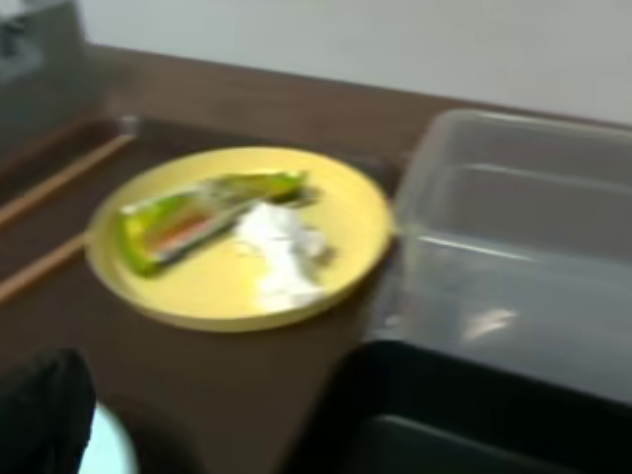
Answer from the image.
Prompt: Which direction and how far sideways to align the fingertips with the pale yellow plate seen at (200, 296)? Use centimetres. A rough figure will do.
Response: left 11 centimetres

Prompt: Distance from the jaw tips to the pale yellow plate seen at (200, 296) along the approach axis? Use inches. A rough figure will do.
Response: approx. 9 inches

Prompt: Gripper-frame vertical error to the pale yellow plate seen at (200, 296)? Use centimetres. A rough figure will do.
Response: down 14 centimetres

